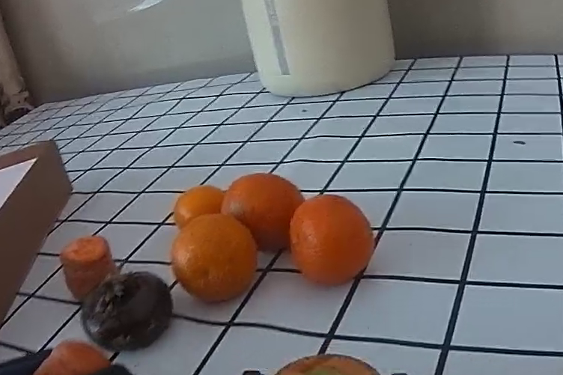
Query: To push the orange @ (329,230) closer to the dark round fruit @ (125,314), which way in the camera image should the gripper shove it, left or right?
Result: Left
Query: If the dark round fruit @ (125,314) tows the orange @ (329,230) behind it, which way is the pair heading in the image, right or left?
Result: Left
